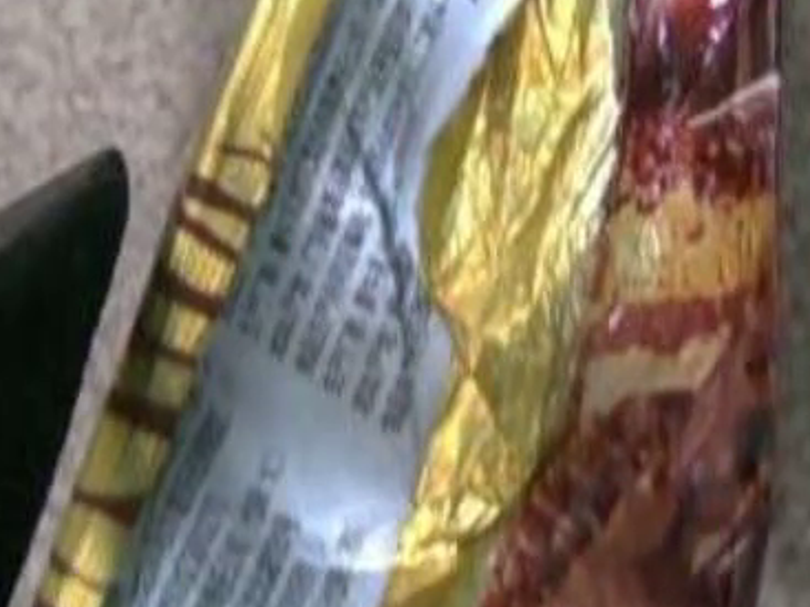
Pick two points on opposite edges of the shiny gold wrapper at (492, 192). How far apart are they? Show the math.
Physical size ≈ 6.2 cm
Opposite edges: (221, 101), (777, 288)
Size in the image = √((777 - 221)² + (288 - 101)²) = 587 px
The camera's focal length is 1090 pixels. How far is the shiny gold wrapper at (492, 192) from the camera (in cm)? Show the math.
Distance from the camera = focal length · physical size / size in the image = 1090 · 6.2 / 587 = 11.5 cm
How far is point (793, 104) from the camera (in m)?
0.130
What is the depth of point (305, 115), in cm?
12.1
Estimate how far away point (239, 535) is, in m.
0.119
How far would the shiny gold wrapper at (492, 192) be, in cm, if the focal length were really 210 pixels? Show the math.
Distance from the camera = focal length · physical size / size in the image = 210 · 6.2 / 587 = 2.2 cm
